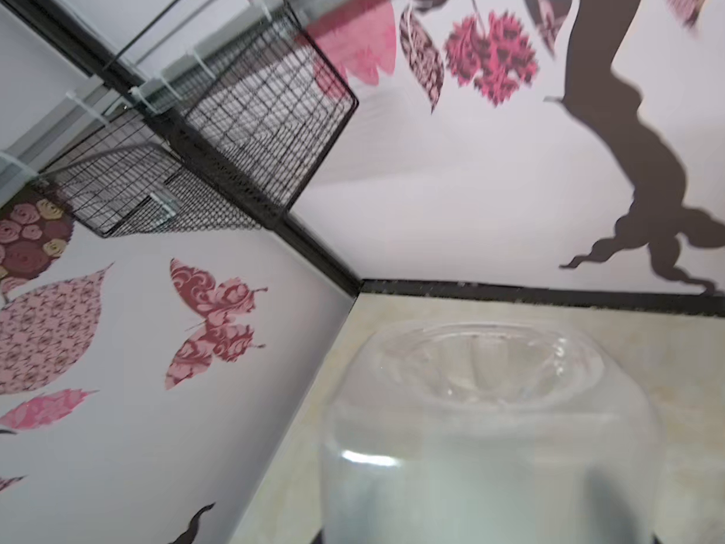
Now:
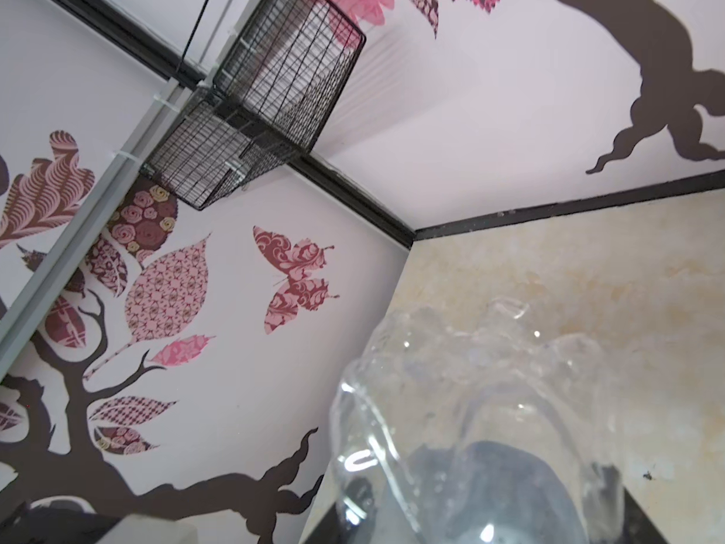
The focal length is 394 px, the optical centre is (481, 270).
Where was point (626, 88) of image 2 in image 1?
[616, 204]
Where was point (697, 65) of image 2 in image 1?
[686, 202]
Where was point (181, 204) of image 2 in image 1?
[78, 226]
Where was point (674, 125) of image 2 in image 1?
[654, 245]
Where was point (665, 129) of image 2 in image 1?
[645, 246]
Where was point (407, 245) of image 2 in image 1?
[352, 294]
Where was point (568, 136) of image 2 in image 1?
[549, 231]
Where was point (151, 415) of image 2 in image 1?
out of view
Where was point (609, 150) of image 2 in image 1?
[586, 252]
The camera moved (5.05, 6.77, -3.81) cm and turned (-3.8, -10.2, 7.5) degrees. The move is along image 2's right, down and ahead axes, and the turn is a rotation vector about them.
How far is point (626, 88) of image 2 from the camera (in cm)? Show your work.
Match in image 1: (616, 204)
Lens distortion: small, but non-square pixels can throw off triangulation
Depth by eye: about 43.2 cm
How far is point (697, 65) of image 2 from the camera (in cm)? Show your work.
Match in image 1: (686, 202)
Lens distortion: small, but non-square pixels can throw off triangulation
Depth by eye: about 38.7 cm
